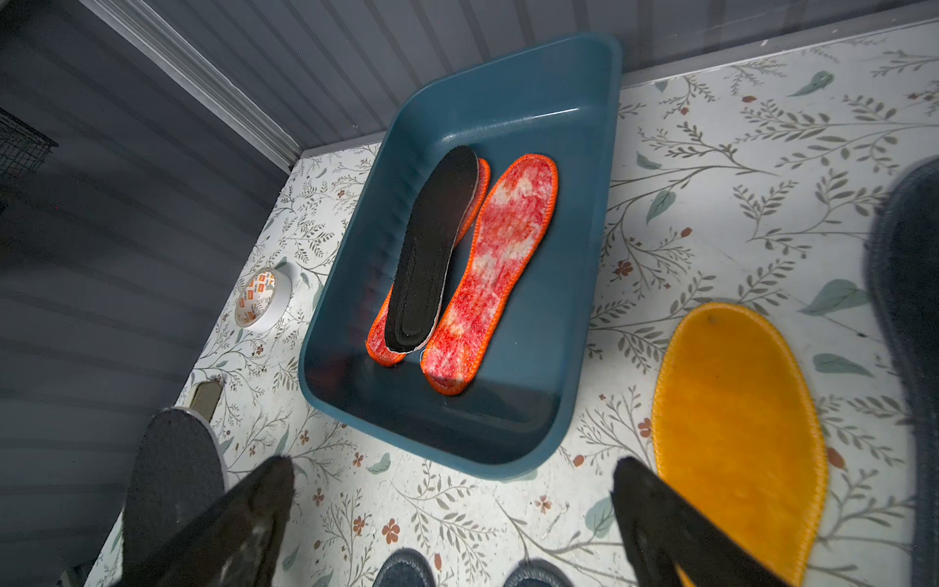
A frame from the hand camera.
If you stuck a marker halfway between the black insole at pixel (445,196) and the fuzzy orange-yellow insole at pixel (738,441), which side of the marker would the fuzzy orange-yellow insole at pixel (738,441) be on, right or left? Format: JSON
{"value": "right"}
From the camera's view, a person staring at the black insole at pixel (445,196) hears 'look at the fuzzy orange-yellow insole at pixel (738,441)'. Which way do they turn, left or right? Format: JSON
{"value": "right"}
